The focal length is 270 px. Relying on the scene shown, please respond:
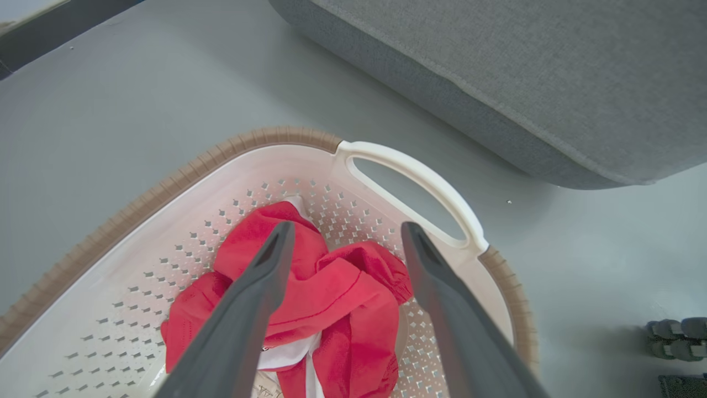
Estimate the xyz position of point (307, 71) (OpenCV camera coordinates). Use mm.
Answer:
(-80, -238, 456)

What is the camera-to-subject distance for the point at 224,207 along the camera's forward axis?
0.225 metres

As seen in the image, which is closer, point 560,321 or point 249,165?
point 249,165

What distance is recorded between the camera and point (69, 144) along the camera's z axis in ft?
1.150

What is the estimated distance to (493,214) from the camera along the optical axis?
0.401m

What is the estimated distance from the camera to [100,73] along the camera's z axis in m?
0.398

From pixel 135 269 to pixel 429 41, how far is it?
0.334 m

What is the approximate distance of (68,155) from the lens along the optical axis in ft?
1.132

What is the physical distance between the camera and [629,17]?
0.600 ft

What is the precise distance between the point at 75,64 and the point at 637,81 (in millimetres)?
714

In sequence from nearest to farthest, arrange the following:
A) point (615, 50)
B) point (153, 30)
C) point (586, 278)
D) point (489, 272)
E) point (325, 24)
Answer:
1. point (489, 272)
2. point (615, 50)
3. point (325, 24)
4. point (586, 278)
5. point (153, 30)

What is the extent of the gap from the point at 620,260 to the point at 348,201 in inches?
18.59

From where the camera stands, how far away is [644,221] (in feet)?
1.463

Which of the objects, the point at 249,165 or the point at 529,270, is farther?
the point at 529,270

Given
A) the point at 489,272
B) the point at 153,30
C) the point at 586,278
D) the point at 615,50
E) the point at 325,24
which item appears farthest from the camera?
the point at 153,30

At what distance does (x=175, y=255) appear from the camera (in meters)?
0.214

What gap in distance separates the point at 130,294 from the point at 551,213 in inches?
21.07

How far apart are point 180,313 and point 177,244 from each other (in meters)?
0.067

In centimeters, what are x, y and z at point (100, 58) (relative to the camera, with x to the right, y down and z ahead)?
(-41.1, -24.4, 40.7)

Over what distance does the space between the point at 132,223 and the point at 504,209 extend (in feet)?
1.454

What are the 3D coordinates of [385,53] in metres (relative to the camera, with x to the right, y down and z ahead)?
(0.037, -0.188, 0.319)

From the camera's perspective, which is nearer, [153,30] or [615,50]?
[615,50]

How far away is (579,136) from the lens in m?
0.262
